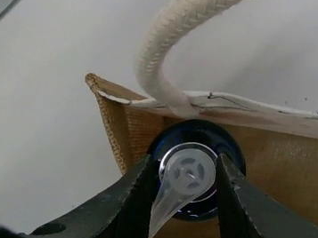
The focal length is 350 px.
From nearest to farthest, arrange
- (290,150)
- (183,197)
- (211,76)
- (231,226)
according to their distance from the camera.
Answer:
(231,226) → (183,197) → (290,150) → (211,76)

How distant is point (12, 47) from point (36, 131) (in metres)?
0.09

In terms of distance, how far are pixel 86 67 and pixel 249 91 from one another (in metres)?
0.16

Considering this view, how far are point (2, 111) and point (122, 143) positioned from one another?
0.765 ft

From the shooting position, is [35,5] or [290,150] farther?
[35,5]

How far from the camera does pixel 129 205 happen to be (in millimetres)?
94

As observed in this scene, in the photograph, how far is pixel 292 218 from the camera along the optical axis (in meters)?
0.08

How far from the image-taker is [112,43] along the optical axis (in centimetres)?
35.1

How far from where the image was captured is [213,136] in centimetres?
18.6

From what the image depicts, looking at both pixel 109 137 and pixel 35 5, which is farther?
pixel 35 5

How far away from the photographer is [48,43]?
36.8 centimetres

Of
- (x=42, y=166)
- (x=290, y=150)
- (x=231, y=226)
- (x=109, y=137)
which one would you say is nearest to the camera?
(x=231, y=226)

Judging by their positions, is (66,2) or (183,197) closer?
(183,197)

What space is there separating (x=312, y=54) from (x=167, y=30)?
0.26 meters

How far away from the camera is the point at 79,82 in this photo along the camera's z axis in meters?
0.35

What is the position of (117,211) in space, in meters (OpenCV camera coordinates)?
(-0.010, 0.023, 0.087)

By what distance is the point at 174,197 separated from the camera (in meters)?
0.16

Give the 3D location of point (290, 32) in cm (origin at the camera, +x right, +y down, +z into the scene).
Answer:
(12.2, -8.0, 31.0)

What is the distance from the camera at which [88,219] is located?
0.08 m

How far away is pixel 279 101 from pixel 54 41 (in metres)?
0.23

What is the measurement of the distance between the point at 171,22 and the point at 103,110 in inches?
3.96

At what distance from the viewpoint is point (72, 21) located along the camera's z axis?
36.4 centimetres

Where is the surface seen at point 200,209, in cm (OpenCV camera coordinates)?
(2.1, 4.5, 17.3)
